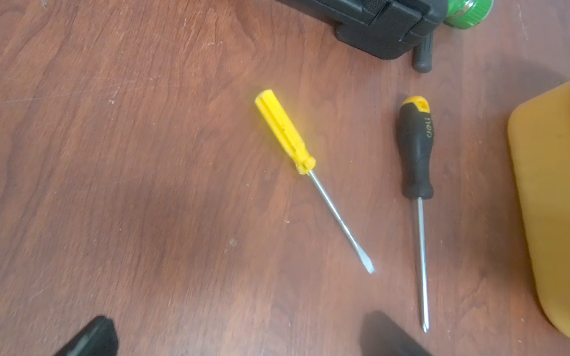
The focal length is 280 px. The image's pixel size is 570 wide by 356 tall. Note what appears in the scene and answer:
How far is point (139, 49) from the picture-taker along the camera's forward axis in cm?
19.9

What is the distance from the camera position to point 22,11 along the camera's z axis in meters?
0.170

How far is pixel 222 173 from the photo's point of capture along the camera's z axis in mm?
210

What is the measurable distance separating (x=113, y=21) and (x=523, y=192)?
16.21 inches

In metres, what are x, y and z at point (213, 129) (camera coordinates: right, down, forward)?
(-0.057, -0.036, 0.212)

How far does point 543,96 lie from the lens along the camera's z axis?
12.71 inches

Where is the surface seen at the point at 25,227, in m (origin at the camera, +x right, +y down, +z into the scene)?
(-0.160, 0.029, 0.153)

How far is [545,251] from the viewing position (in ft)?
1.002

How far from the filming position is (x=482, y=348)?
0.277 m

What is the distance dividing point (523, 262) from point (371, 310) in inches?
6.99

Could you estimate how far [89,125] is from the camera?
0.177 metres

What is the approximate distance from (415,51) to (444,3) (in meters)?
0.069

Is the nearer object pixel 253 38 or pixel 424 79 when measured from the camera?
pixel 253 38

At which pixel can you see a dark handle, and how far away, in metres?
(422, 57), 0.304 metres

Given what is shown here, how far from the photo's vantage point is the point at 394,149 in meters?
0.281

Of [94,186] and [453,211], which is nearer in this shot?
[94,186]

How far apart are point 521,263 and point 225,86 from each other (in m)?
0.322

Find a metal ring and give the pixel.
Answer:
[468, 6]

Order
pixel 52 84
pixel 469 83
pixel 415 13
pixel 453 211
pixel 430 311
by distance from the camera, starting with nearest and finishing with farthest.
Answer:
pixel 52 84 < pixel 415 13 < pixel 430 311 < pixel 453 211 < pixel 469 83
